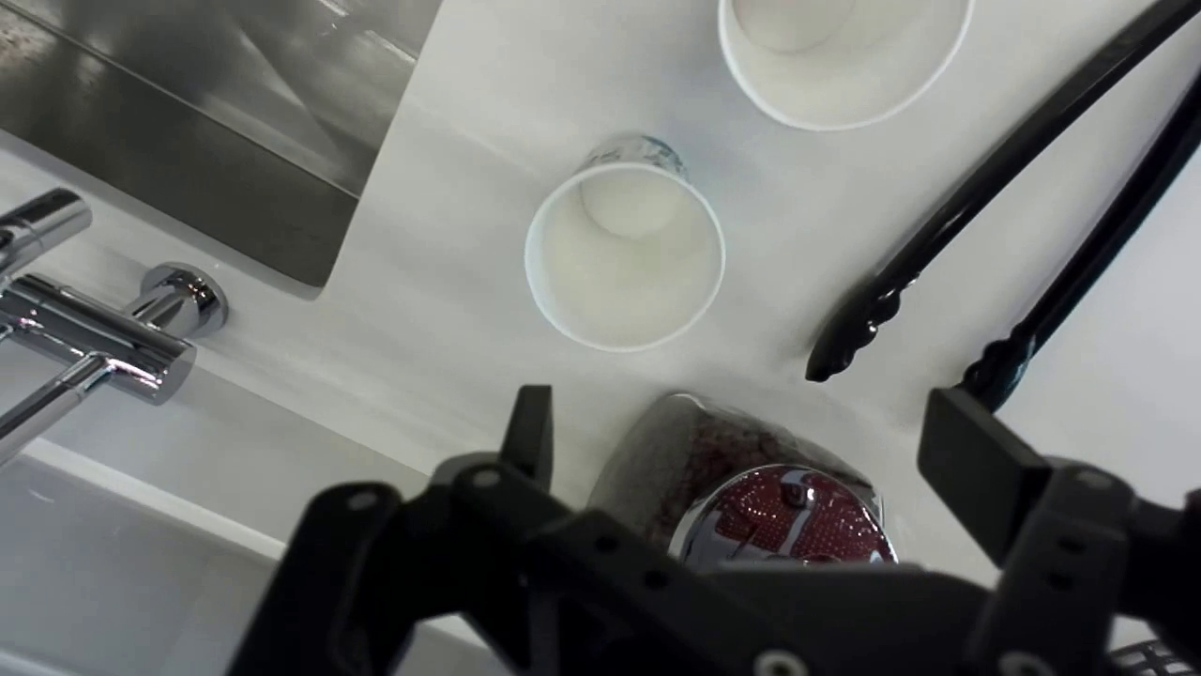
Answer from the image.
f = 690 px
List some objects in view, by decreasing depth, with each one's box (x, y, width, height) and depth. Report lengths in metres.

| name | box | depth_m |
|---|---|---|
| stainless steel sink | [0, 0, 440, 286] | 0.571 |
| black tongs | [806, 0, 395, 382] | 0.410 |
| glass jar | [589, 393, 307, 176] | 0.400 |
| chrome faucet | [0, 191, 229, 277] | 0.396 |
| white paper cup | [719, 0, 256, 131] | 0.328 |

